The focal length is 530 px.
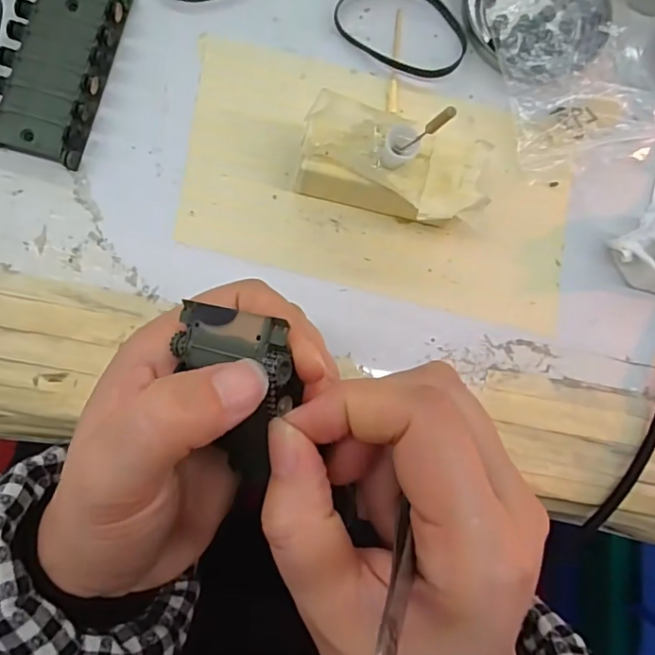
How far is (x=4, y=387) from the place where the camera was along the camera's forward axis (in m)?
0.232

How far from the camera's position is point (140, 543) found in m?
0.162

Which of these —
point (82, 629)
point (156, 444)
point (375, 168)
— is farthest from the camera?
point (375, 168)

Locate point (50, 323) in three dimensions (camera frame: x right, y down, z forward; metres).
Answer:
(-0.126, -0.002, 0.240)

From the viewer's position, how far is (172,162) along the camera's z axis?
0.836 ft

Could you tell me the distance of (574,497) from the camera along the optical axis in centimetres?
26.4

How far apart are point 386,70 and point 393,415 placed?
20.2 centimetres

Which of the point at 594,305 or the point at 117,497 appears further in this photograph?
the point at 594,305

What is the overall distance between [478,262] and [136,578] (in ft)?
0.660

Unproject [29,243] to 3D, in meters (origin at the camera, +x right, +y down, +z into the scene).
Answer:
(-0.137, -0.039, 0.242)

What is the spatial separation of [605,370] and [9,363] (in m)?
0.282

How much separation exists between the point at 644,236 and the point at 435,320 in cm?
11.3

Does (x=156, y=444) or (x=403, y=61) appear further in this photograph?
(x=403, y=61)

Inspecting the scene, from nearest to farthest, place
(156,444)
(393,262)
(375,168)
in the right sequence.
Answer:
(156,444)
(375,168)
(393,262)

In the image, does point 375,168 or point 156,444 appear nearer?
point 156,444

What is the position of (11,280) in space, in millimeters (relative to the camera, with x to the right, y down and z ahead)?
(-143, -22, 239)

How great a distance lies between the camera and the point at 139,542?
0.161 metres

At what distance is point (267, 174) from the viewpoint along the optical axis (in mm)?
258

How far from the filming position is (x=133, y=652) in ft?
0.616

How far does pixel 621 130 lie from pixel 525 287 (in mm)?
99

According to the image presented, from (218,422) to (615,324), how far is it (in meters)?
0.222

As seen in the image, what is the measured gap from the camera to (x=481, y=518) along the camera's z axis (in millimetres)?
135

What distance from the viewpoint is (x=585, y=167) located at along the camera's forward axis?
27.7cm
